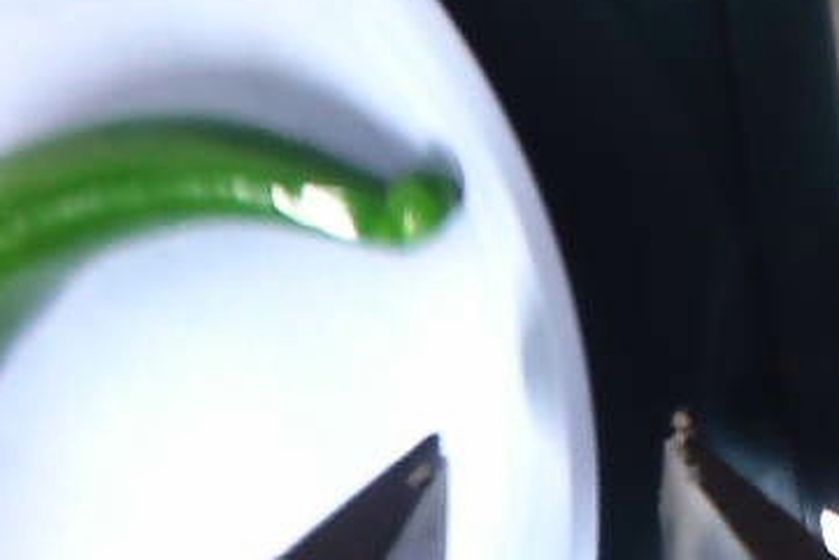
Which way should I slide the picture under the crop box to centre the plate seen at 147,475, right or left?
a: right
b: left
a
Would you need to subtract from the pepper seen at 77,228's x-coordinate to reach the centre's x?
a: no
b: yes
a
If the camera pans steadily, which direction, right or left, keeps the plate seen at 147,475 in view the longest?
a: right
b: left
b
